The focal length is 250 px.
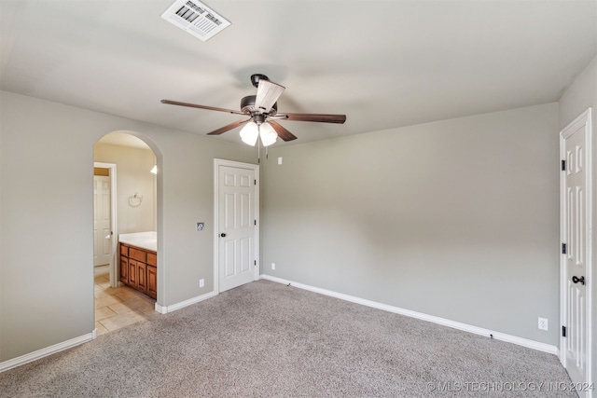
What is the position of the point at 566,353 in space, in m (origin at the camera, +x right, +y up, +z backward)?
(2.39, -1.38, -2.21)

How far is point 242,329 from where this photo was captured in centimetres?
288

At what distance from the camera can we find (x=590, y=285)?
1731 mm

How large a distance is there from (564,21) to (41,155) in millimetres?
4092

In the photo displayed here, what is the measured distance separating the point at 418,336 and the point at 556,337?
1.26 m

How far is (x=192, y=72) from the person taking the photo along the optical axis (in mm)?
1900

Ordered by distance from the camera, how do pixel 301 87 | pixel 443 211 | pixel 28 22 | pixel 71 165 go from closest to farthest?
pixel 28 22 → pixel 301 87 → pixel 71 165 → pixel 443 211

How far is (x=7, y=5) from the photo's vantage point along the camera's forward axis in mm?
1244

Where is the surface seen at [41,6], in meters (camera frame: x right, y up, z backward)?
(-1.30, 0.97, -1.26)

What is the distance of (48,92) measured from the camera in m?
2.24

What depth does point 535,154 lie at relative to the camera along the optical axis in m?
2.52

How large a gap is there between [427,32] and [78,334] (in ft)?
13.3

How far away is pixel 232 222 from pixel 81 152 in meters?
2.17

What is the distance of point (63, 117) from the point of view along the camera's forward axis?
250 cm

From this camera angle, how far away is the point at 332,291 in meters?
3.90

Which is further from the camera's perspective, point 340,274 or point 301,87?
point 340,274

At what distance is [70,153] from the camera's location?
255cm

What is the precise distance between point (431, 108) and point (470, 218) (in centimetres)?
133

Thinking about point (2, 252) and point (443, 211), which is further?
point (443, 211)

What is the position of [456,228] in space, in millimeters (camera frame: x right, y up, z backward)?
(1863, -352, -2924)

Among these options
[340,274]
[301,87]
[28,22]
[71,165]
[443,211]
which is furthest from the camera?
[340,274]

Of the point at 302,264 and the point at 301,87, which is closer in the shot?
the point at 301,87

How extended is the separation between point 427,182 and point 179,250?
343 cm
